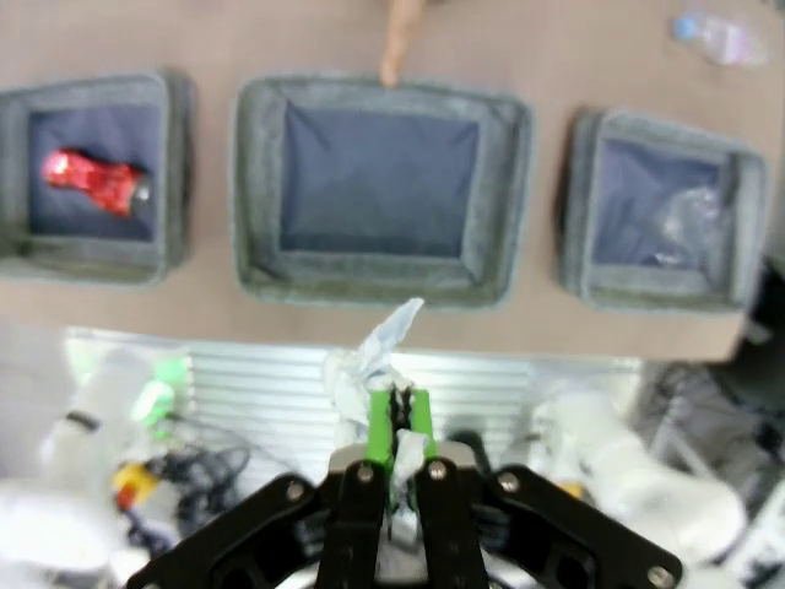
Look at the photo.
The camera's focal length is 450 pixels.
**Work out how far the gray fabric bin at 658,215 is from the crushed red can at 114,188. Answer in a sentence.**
My estimate is 25.5 in.

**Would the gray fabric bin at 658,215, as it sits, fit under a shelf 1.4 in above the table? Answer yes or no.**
No.

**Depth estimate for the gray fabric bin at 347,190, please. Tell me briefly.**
Approximately 18.6 in.

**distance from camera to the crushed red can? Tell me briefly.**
Approximately 16.0 in.

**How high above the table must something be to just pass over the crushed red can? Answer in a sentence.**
Its top is 2.0 in up.

